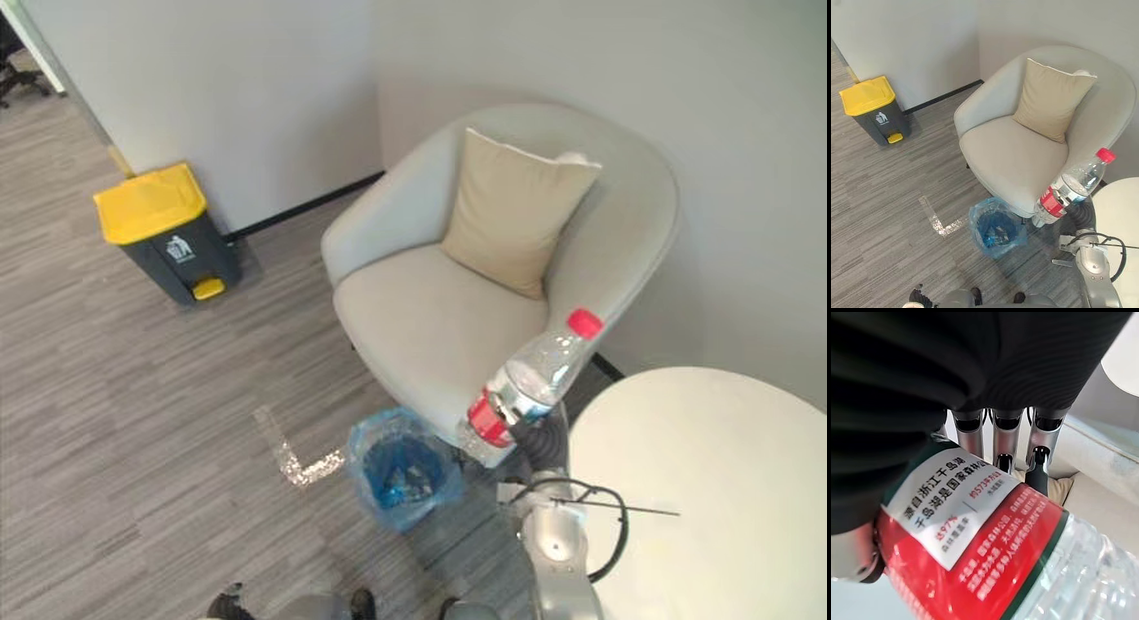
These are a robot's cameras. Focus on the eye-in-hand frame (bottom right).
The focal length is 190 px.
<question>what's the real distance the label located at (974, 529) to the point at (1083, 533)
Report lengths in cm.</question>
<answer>4.5</answer>
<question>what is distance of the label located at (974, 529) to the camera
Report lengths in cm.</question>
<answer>6.8</answer>
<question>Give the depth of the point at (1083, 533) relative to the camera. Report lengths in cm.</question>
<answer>7.7</answer>
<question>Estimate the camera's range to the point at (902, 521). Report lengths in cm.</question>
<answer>7.0</answer>
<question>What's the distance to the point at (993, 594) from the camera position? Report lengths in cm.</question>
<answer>6.0</answer>
